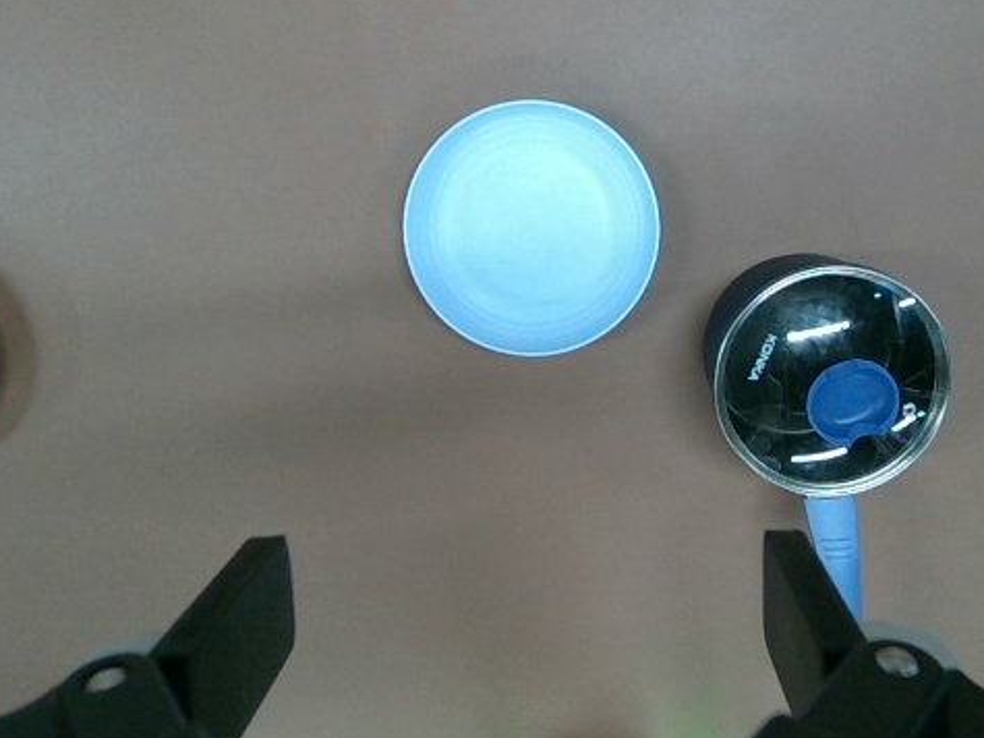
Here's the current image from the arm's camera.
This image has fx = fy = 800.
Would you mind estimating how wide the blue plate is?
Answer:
201 mm
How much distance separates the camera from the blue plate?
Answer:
642 mm
